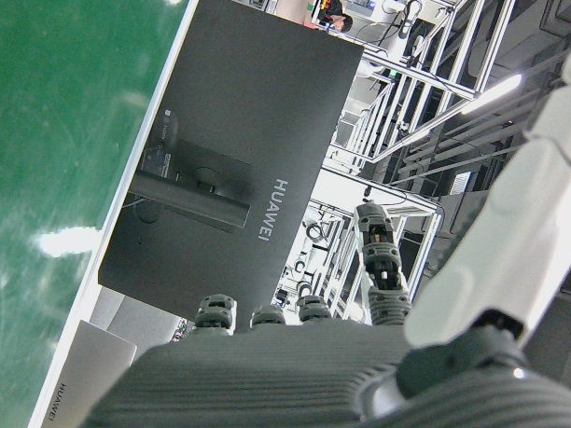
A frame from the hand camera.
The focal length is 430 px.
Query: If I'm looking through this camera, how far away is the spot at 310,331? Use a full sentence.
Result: The range from the camera to the spot at 310,331 is 3.9in.
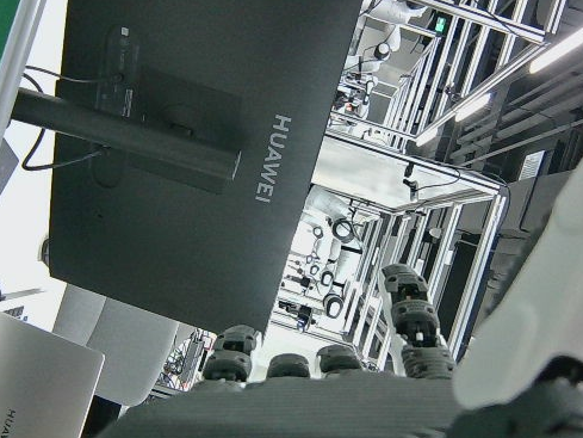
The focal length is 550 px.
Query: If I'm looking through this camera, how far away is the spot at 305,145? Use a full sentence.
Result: The range from the camera to the spot at 305,145 is 25.0in.
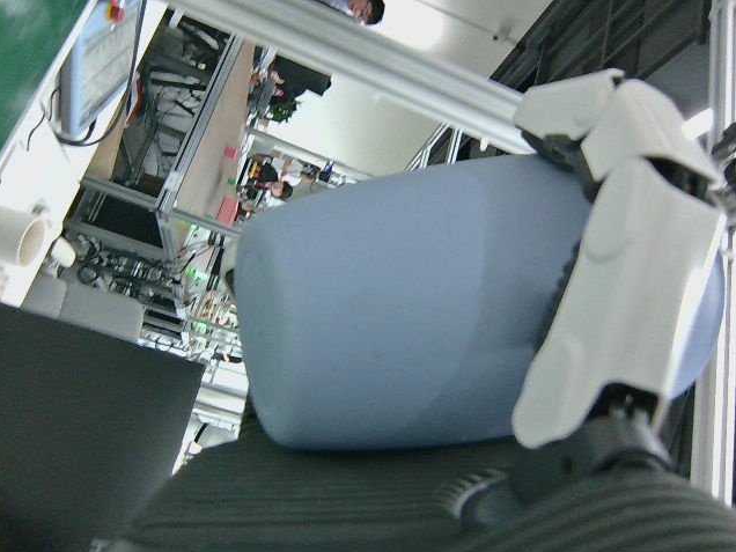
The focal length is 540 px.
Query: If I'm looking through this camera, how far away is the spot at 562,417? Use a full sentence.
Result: The range from the camera to the spot at 562,417 is 2.9in.
